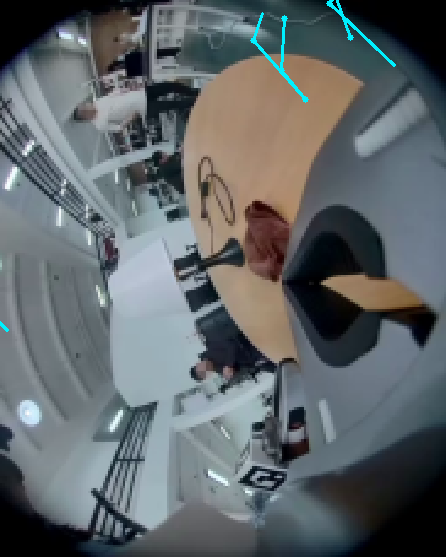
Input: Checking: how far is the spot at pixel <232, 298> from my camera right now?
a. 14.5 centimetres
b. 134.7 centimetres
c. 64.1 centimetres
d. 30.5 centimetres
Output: c
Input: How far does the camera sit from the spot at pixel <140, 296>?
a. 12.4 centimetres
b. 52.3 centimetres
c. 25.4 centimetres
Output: c
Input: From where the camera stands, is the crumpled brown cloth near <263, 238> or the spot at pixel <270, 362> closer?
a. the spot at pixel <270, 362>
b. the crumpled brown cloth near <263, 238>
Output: b
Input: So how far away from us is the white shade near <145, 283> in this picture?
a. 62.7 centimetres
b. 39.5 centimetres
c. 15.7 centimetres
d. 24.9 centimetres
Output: d
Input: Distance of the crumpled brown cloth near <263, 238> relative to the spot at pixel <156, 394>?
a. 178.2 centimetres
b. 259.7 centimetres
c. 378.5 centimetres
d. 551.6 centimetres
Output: c
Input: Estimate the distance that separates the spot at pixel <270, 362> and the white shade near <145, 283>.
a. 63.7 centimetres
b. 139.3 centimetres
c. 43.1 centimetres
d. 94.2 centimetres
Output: b
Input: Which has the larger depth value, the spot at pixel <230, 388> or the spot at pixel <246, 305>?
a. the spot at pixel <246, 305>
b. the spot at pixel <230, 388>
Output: b
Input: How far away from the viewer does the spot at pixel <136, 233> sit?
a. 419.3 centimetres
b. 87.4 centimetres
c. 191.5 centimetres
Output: a
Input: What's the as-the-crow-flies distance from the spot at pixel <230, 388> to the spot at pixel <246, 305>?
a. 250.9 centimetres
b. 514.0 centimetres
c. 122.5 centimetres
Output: a
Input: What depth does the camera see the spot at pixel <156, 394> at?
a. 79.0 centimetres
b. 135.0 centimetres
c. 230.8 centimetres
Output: c
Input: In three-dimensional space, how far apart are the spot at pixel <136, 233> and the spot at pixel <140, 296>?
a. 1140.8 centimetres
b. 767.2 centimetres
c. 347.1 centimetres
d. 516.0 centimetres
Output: d
